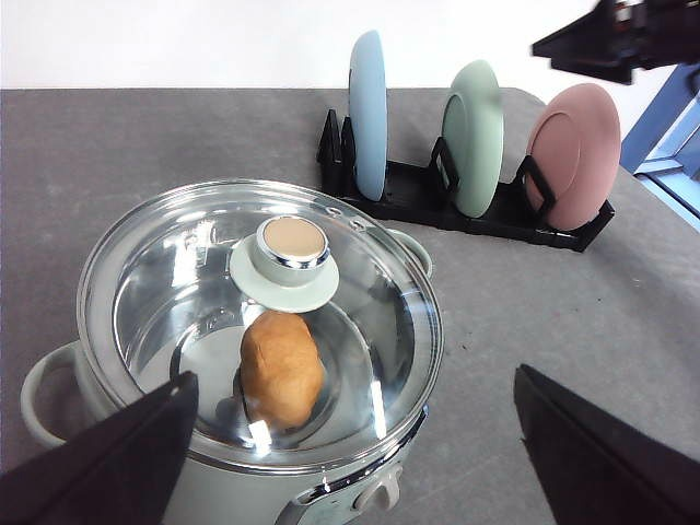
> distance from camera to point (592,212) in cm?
It's about 67.5 centimetres away.
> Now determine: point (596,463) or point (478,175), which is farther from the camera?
Point (478,175) is more distant.
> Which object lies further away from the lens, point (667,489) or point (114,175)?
That's point (114,175).
